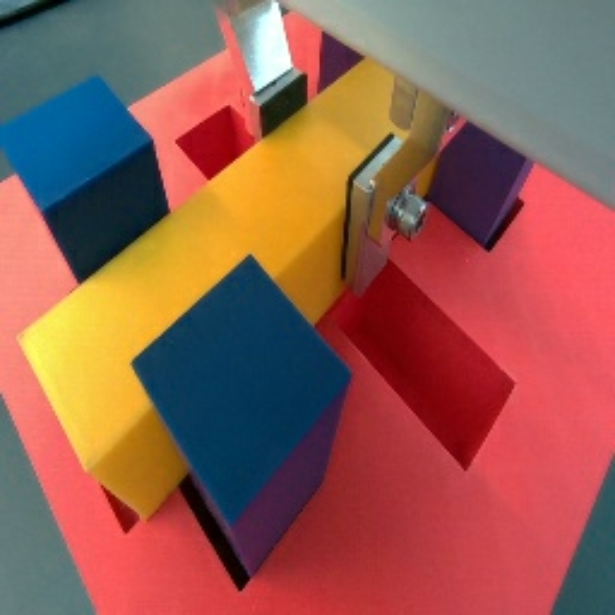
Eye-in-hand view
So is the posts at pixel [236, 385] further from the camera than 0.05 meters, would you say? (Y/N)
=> Y
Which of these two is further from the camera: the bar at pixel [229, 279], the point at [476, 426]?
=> Probably the point at [476, 426].
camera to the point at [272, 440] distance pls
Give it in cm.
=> Somewhere near 6.5 centimeters.
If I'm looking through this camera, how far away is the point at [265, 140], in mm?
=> The camera is 129 millimeters from the point at [265, 140].
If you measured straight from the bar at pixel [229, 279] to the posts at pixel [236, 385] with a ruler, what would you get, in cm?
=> Close to 1.8 centimeters.
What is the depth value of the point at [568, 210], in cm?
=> Looks like 17.2 centimeters.
